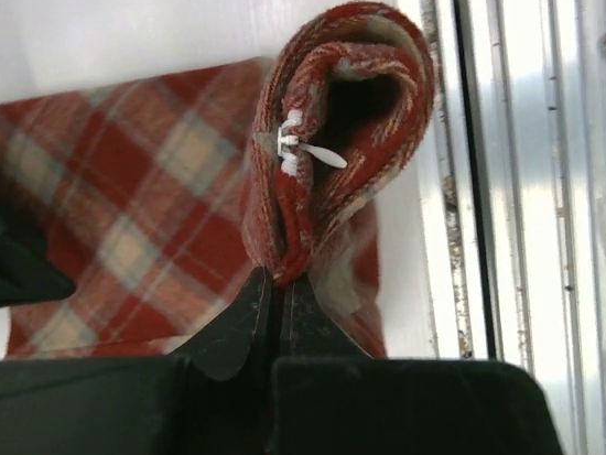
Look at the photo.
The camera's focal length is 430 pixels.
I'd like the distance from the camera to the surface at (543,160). Roughly 27 centimeters
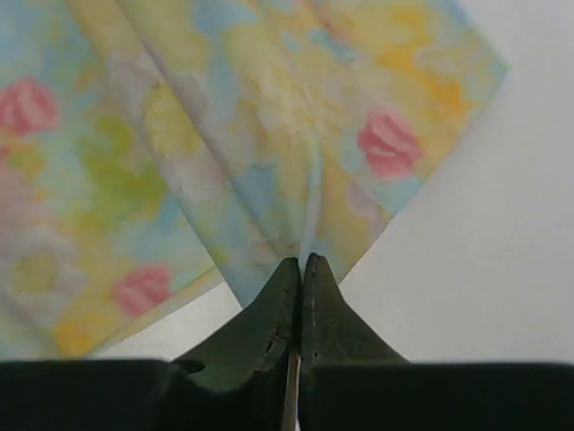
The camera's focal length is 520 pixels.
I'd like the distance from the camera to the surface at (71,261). Roughly 27 centimeters
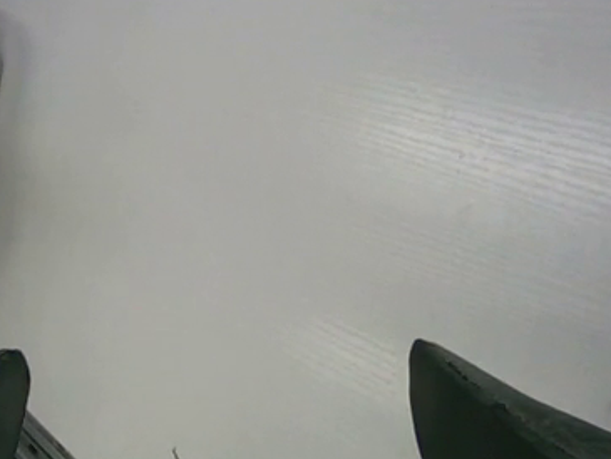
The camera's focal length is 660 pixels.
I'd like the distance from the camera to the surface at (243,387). Roughly 42 centimeters
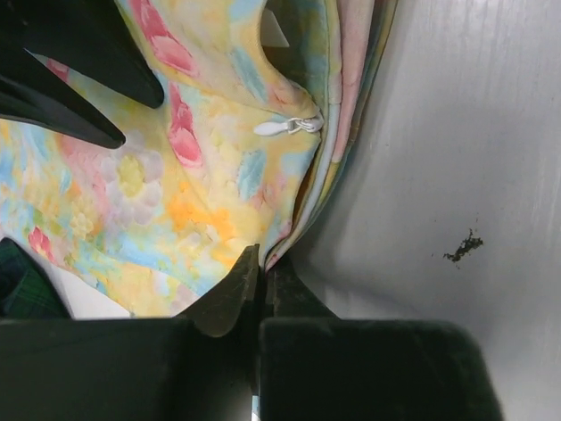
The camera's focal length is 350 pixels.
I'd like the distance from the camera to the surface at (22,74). Roughly 13 centimeters
